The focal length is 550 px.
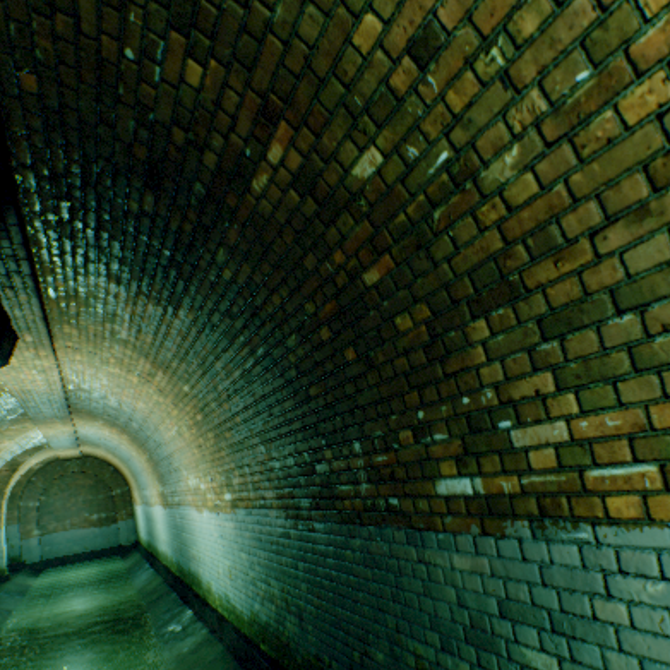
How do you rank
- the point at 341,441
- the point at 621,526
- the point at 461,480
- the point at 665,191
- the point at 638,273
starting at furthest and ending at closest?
1. the point at 341,441
2. the point at 461,480
3. the point at 621,526
4. the point at 638,273
5. the point at 665,191

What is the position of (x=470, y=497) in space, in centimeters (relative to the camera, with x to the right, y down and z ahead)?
(63, 76, 245)

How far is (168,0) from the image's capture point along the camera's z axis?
2357 millimetres

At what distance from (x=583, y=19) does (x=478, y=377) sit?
127 centimetres

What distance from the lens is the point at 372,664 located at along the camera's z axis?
11.4ft

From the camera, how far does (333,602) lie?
13.2 ft

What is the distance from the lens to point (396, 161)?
229 cm

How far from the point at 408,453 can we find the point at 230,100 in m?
1.91

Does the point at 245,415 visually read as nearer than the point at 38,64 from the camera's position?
No

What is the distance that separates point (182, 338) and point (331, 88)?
375cm

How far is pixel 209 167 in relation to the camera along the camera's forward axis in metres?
3.13

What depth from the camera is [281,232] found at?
317cm

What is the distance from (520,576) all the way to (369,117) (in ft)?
6.42

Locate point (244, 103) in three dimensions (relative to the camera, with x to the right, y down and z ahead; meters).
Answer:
(-0.40, -1.01, 2.63)

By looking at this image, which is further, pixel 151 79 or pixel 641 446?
pixel 151 79

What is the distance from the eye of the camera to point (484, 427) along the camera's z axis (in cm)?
233

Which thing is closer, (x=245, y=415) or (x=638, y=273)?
(x=638, y=273)

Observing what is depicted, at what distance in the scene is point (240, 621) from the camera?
6893 mm

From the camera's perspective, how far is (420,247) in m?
2.42

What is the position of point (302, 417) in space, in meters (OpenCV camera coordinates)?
(-0.25, 0.65, 4.18)

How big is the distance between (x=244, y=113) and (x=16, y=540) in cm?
2552

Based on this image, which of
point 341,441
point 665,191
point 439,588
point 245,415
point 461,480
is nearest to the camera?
point 665,191

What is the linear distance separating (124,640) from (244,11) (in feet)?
34.8
